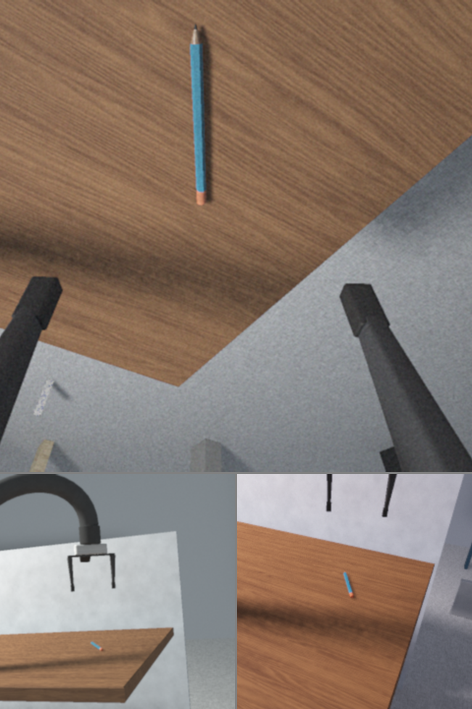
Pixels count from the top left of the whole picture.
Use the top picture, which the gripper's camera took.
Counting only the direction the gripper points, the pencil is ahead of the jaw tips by 155mm.
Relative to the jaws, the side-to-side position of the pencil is 4mm left.
